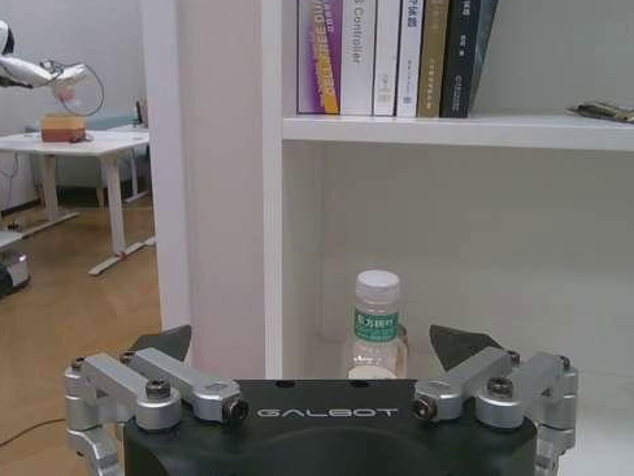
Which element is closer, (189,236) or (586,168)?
(586,168)

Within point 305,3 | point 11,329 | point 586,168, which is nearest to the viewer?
point 305,3

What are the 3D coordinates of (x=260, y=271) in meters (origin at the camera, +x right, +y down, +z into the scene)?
(-0.085, 0.050, 0.770)

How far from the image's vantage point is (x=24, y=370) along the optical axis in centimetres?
197.8

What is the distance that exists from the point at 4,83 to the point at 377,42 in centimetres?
277.0

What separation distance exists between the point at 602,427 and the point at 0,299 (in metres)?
2.763

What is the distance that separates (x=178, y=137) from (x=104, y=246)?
293.5cm

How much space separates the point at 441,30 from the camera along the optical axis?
1.484 ft

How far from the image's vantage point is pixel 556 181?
0.651 meters

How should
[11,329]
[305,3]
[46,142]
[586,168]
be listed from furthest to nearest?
1. [46,142]
2. [11,329]
3. [586,168]
4. [305,3]

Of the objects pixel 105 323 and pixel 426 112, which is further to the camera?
pixel 105 323

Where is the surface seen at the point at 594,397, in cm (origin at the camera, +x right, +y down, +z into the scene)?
(34.4, 19.8, 66.4)

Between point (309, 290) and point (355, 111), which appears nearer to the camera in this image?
point (355, 111)

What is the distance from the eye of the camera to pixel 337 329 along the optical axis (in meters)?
0.765

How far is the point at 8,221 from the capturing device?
147.31 inches

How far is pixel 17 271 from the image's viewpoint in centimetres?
263.1

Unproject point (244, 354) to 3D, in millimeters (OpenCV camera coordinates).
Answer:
(-115, 185, 818)

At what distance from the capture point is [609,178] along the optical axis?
640 millimetres

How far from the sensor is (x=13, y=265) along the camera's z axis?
8.545 ft

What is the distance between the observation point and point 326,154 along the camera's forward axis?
0.687 metres

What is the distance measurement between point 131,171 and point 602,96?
4458 millimetres

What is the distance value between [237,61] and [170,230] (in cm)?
26.8

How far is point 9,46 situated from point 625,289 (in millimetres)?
3020
